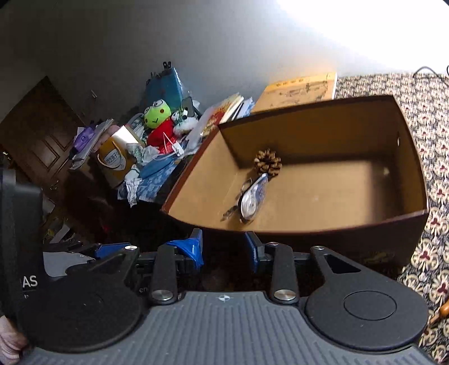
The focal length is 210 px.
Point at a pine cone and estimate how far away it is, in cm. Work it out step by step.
Position in the image: (265, 161)
Edge pixels: (265, 150), (270, 177)
Size in the image = sqrt((270 - 265)**2 + (177 - 150)**2) = 27 px
Actual size ~ 4.9 cm
Distance from the camera = focal length * actual size / size in the image = 210 * 4.9 / 27 = 38.1 cm
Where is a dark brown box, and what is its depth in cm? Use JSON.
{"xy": [348, 190], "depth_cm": 26.7}
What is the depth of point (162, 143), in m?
0.761
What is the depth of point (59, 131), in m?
1.723
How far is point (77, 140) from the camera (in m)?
0.949
